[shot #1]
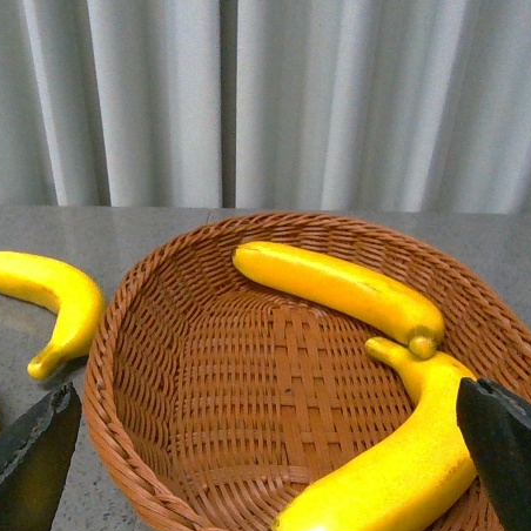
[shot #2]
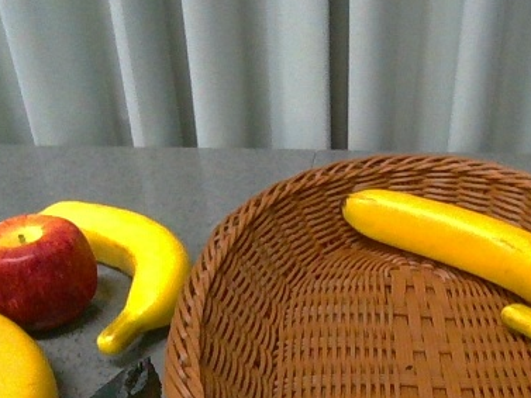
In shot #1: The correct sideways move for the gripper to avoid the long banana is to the left.
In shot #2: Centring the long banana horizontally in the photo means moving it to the right.
